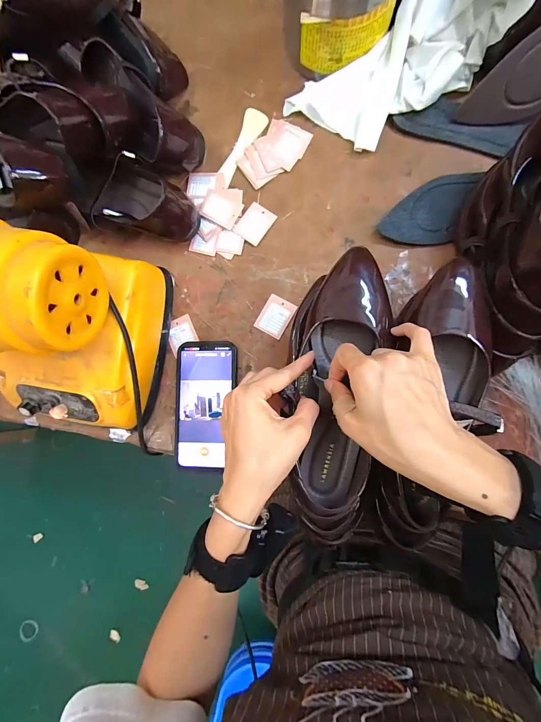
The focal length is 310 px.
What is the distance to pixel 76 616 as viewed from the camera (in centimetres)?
146.8

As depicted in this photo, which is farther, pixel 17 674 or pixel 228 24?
pixel 17 674

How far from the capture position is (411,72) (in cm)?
40.0

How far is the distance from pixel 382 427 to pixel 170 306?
0.311 metres

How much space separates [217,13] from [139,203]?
0.307 meters

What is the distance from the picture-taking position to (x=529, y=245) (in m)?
0.278

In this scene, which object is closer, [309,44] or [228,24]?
[309,44]

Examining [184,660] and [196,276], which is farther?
[196,276]

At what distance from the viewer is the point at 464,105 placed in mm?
388

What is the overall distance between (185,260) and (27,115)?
0.248 meters

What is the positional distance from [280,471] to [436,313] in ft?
0.695

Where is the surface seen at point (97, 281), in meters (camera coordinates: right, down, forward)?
(-0.170, -0.078, 0.305)

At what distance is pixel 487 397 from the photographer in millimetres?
375

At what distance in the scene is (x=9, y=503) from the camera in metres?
1.278

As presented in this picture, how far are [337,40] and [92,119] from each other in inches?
11.74

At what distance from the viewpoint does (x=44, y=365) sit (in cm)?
35.0

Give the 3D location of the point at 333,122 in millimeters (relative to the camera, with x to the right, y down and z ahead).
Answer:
(84, -317, 412)

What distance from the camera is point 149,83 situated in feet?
1.255

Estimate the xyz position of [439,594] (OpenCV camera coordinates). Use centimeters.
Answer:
(17.8, 24.6, 32.6)

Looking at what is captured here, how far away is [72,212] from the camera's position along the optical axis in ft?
1.401

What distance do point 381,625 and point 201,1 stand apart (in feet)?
2.612

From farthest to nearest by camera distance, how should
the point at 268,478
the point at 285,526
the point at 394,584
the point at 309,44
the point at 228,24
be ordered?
1. the point at 228,24
2. the point at 309,44
3. the point at 394,584
4. the point at 285,526
5. the point at 268,478

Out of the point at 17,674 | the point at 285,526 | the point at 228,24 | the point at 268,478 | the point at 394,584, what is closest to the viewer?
the point at 268,478
